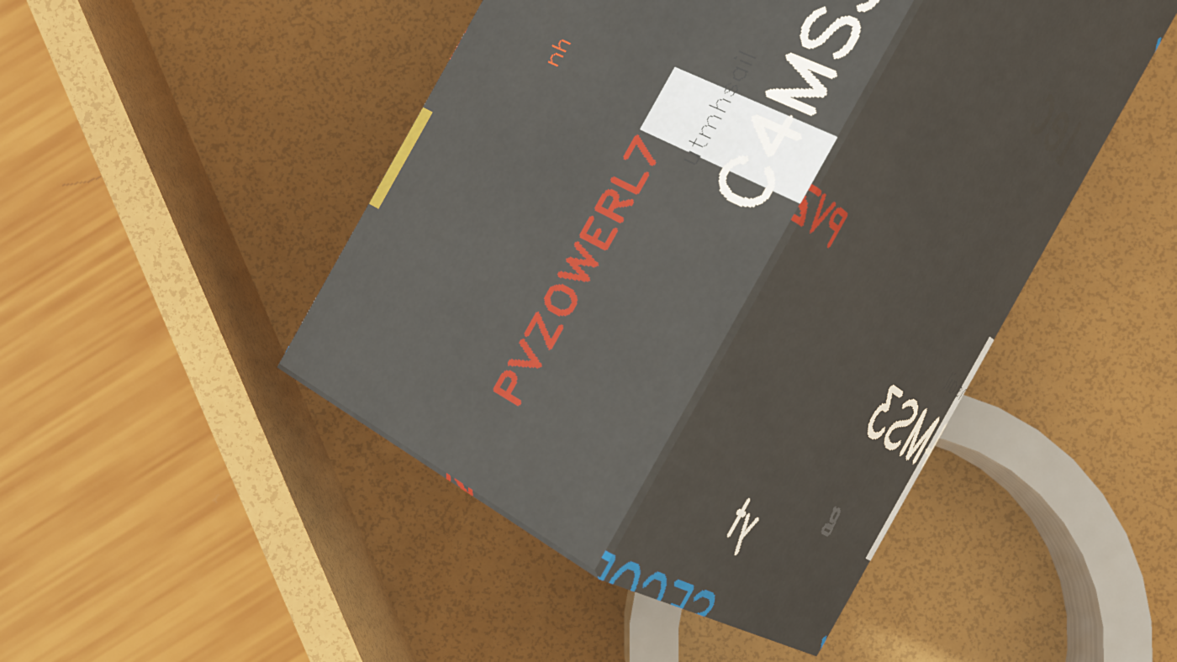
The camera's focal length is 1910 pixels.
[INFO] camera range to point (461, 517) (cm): 36.3
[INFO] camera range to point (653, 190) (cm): 27.0
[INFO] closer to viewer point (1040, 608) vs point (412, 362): point (412, 362)
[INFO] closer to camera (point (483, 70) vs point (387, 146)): point (483, 70)
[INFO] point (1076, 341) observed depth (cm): 36.8
